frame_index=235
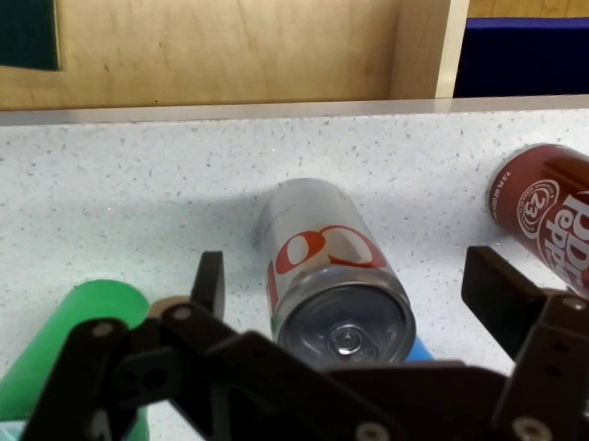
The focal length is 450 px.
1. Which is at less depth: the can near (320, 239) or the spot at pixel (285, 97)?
the can near (320, 239)
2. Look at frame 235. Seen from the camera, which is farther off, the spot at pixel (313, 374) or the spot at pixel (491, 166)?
the spot at pixel (491, 166)
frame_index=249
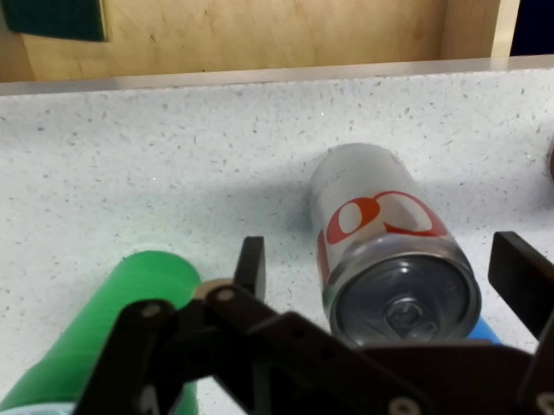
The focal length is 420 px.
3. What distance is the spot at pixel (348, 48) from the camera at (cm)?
35.2 cm
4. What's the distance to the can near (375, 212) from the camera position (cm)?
16.6 cm
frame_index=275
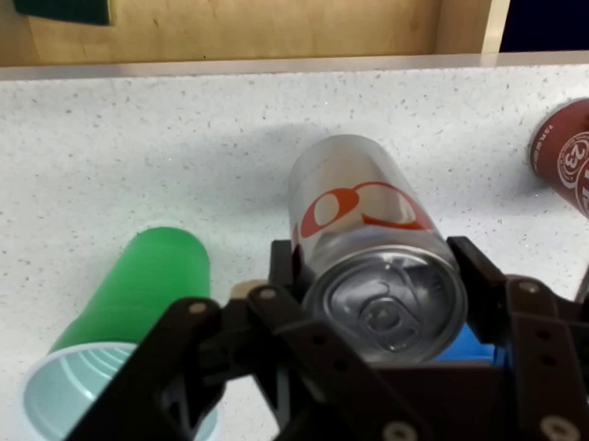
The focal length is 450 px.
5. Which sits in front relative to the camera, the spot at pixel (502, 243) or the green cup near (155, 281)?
the green cup near (155, 281)
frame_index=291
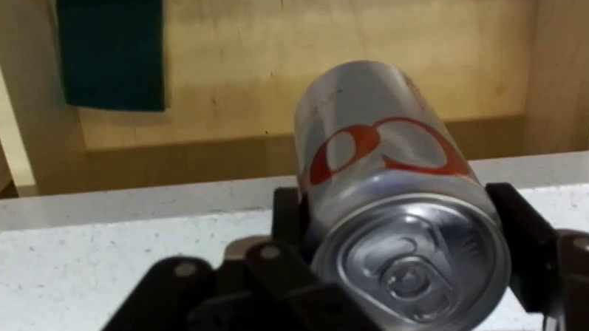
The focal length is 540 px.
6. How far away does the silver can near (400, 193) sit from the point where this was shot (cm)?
14.1 cm
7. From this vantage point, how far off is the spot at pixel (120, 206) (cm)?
29.2 cm
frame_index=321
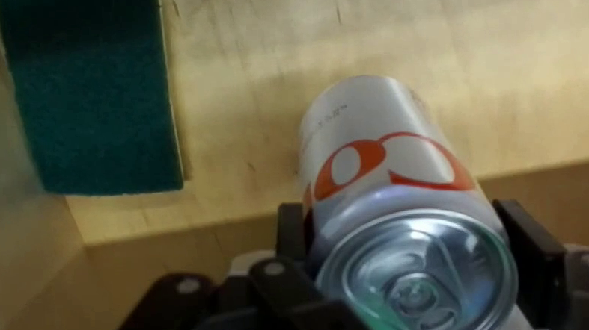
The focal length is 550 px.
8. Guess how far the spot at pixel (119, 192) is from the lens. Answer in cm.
28.5 cm
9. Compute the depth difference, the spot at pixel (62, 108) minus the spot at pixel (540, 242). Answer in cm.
13.0 cm
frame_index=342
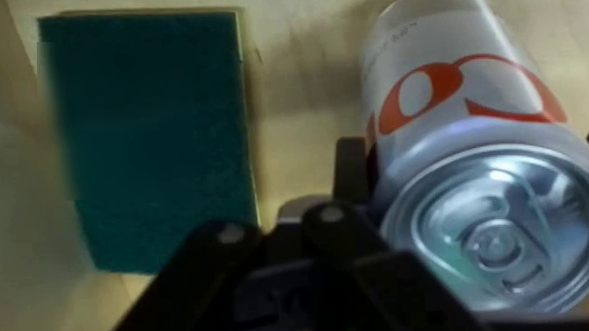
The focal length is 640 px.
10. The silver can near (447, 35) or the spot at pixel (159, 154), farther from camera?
the spot at pixel (159, 154)
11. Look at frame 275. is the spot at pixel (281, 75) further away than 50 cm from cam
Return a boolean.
false
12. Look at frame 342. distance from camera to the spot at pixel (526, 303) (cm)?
14.9 cm
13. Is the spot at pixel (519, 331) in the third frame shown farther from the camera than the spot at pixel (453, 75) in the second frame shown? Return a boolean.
false
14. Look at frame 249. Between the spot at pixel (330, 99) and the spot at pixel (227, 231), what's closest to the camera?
the spot at pixel (330, 99)
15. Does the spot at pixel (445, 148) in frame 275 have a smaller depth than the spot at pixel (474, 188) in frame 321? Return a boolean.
false
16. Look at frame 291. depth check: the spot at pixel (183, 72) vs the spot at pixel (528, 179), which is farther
the spot at pixel (183, 72)
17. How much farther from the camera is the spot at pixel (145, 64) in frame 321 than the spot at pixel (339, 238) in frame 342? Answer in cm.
14.3 cm
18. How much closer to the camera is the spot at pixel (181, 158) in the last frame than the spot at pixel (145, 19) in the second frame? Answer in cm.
8.3 cm
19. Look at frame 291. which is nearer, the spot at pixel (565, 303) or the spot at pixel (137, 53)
the spot at pixel (565, 303)
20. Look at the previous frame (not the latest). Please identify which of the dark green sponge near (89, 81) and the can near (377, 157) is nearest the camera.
the can
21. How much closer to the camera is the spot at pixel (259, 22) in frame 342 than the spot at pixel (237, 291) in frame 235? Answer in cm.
4.1 cm
